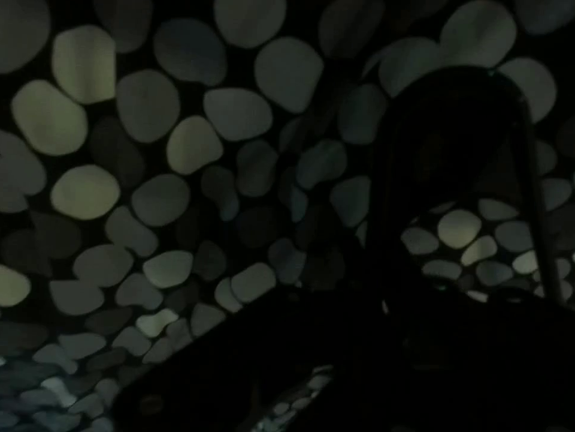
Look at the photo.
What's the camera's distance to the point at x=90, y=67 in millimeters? 164
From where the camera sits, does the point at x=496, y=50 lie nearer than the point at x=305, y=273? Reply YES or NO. YES.
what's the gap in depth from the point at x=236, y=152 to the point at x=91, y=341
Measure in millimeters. 73
